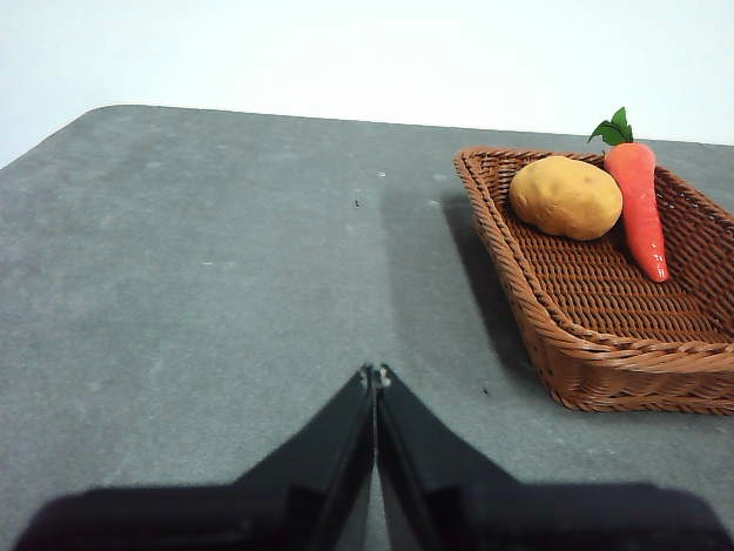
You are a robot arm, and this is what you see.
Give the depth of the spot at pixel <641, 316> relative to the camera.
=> The depth is 0.361 metres.
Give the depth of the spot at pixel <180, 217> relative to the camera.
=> The depth is 0.453 metres.
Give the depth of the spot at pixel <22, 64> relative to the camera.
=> The depth is 0.682 metres.
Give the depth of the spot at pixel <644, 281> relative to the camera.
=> The depth is 0.399 metres.
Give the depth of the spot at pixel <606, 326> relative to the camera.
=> The depth is 0.350 metres.
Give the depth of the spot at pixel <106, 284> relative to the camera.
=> The depth is 0.363 metres.
